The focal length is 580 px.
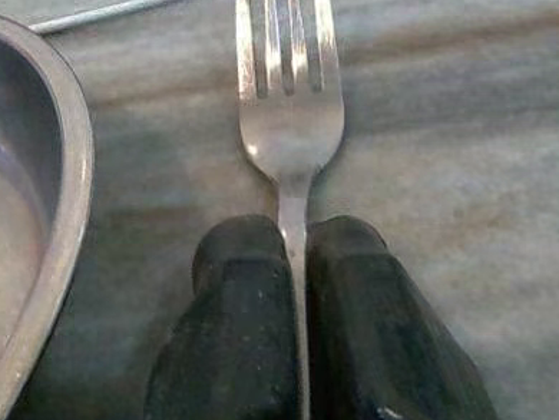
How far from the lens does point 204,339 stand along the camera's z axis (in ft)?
0.215

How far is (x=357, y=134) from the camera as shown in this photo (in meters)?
0.127

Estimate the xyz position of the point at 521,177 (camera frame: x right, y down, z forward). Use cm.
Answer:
(4.6, -0.6, 11.5)

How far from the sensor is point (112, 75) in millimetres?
153

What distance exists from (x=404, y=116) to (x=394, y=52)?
0.023 meters

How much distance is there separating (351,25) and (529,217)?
0.234ft

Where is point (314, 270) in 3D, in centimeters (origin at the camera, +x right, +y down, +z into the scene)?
(0.5, 0.9, 9.1)

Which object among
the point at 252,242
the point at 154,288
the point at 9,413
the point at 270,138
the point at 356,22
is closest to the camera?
the point at 9,413

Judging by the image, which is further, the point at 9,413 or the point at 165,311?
the point at 165,311

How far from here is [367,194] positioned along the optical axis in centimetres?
11.6

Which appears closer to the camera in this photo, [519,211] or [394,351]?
[394,351]

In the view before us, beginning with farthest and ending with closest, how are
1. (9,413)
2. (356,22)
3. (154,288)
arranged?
(356,22), (154,288), (9,413)

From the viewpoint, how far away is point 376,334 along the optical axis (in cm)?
6.8

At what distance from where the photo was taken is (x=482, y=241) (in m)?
0.106

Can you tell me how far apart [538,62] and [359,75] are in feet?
0.131

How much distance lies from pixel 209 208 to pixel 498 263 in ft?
0.179

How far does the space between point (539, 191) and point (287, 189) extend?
0.157ft

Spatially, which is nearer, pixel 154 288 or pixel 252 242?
pixel 252 242

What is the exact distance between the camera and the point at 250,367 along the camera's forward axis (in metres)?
0.061

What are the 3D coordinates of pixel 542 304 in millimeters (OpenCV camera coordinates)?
(42, 15, 97)

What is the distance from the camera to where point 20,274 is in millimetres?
112

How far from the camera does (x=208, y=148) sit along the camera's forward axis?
0.130 metres

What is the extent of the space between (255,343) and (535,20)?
121 mm
